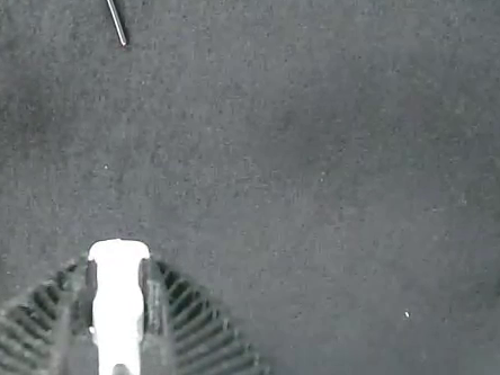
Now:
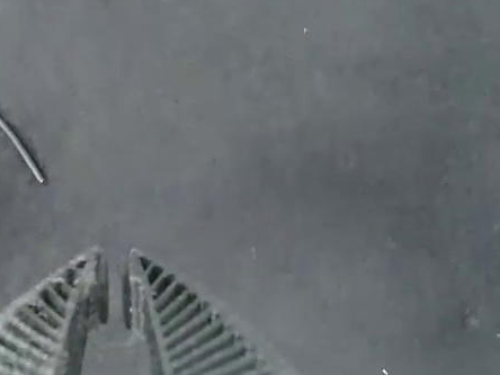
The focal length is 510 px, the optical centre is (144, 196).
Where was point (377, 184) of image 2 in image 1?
[476, 136]
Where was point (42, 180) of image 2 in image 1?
[124, 43]
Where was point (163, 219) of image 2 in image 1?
[242, 118]
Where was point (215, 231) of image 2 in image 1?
[291, 144]
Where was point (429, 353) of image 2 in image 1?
[454, 307]
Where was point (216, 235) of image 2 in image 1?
[291, 148]
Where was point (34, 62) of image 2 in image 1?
out of view
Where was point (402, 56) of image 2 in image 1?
out of view
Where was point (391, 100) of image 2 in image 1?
out of view
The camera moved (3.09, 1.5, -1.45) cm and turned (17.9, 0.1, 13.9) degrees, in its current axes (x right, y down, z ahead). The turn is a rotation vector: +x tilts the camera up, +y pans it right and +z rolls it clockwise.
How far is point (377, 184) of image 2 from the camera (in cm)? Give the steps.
In image 1: (476, 136)
Lens distortion: small
Without the rotation = (476, 136) rotated by (-17.9, -0.1, -13.9) degrees = (466, 217)
Shift in x = 466 − 377 = 89 px
Pixels from centre = 466 − 144 = 322 px
Depth = (focal length × move right − pixels from centre × move ahead) / shift = (510 × 3.09 − 322 × (-1.45)) / 89 = (1575.9 − (-466.9)) / 89 = 2042.8 / 89 = 23.0 cm
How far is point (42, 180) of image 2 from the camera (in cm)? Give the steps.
In image 1: (124, 43)
Lens distortion: small
Without the rotation = (124, 43) rotated by (-17.9, -0.1, -13.9) degrees = (108, 214)
Shift in x = 108 − 42 = 66 px
Pixels from centre = 108 − 144 = -36 px
Depth = (focal length × move right − pixels from centre × move ahead) / shift = (510 × 3.09 − (-36) × (-1.45)) / 66 = (1575.9 − 52.2) / 66 = 1523.7 / 66 = 23.1 cm
